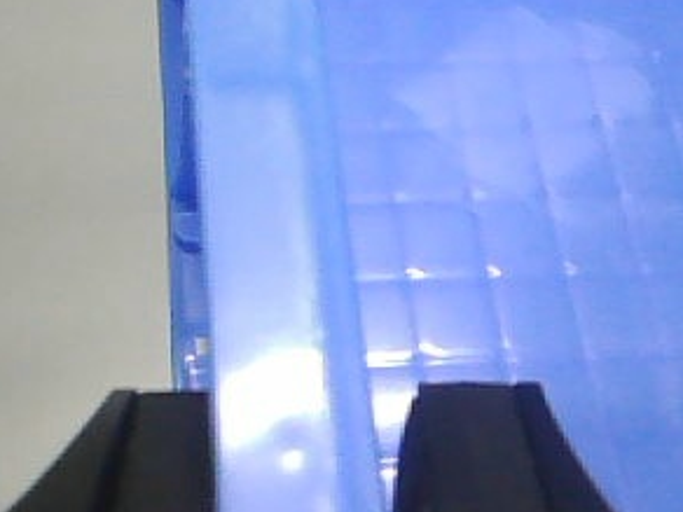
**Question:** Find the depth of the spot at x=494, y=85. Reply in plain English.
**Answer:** That's 322 millimeters.

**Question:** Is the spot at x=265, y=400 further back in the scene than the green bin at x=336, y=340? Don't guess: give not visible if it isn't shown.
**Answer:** not visible

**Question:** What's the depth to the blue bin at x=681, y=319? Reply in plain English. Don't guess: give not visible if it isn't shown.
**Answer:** Maybe 289 millimeters.

